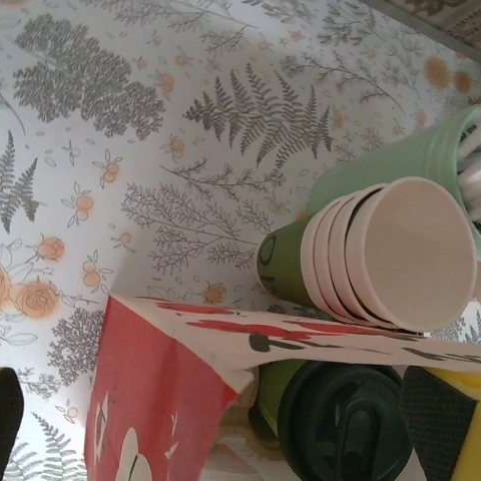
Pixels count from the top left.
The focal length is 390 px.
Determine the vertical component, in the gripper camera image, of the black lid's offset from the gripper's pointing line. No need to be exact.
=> down 12 centimeters
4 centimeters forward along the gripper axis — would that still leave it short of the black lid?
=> yes
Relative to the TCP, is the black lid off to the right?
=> yes
